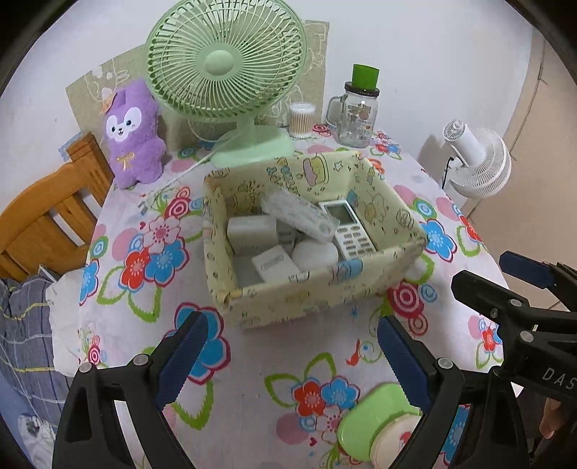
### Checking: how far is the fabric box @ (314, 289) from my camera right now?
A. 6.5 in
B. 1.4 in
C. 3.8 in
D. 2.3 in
A

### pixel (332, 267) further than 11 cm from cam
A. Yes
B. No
A

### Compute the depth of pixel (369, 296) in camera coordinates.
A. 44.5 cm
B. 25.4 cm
B

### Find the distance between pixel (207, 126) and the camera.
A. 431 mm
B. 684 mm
A

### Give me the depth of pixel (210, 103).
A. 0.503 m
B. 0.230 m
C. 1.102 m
B

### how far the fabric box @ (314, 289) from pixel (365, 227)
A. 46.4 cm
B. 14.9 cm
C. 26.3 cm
B

